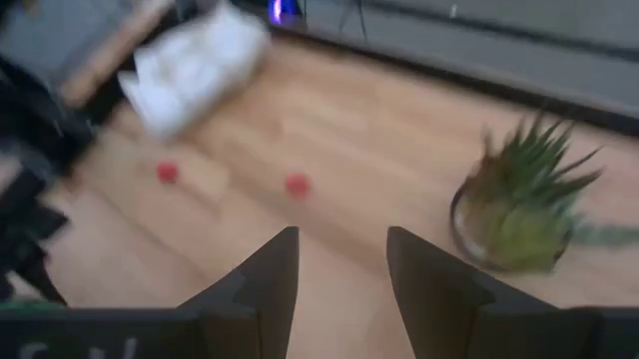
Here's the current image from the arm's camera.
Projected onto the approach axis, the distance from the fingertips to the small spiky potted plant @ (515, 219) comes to 16 cm.
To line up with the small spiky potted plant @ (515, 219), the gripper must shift right.
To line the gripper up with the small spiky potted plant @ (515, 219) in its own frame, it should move 16 cm right and 8 cm down.
